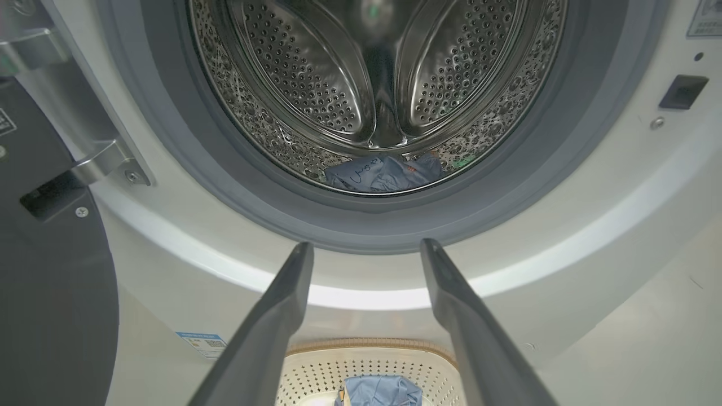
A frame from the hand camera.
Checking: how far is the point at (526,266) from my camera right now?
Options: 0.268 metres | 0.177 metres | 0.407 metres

0.268 metres

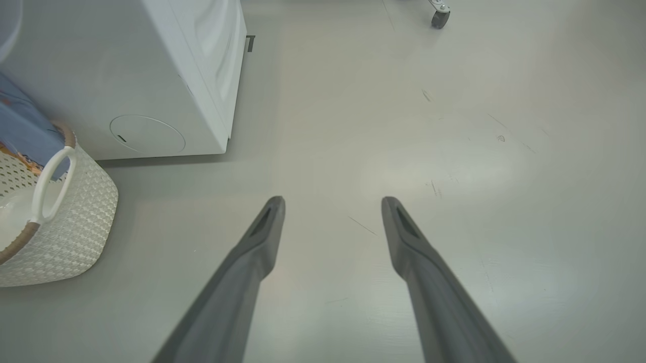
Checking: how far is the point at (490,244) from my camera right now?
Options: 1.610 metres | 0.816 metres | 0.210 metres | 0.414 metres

0.414 metres

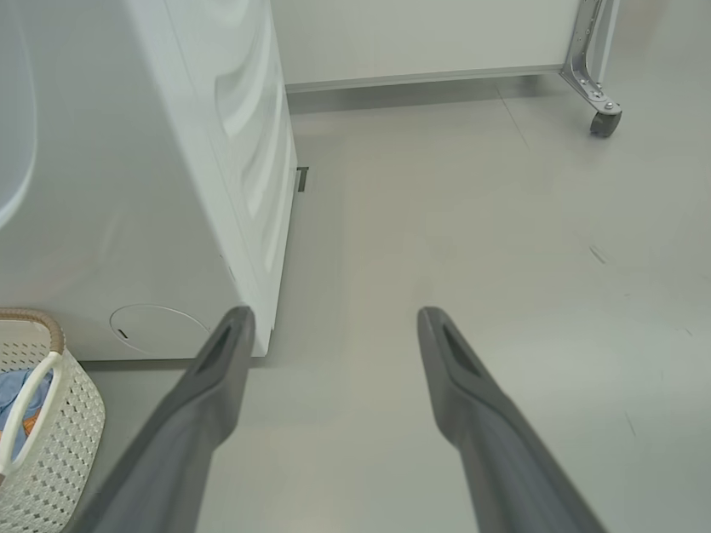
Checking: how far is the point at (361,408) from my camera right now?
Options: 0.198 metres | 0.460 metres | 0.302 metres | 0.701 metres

0.460 metres

